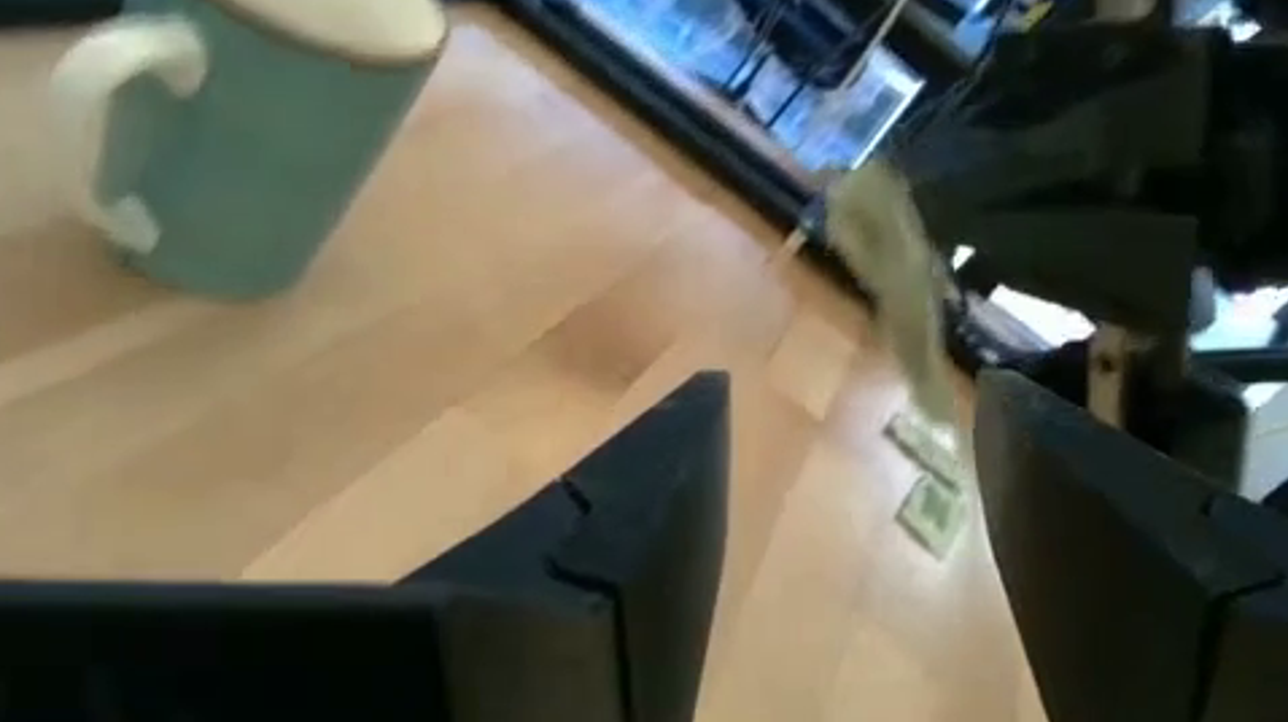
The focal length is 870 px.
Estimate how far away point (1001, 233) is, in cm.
19.4
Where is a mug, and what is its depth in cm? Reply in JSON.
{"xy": [233, 95], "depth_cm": 26.6}
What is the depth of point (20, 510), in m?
0.23
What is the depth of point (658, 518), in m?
0.07
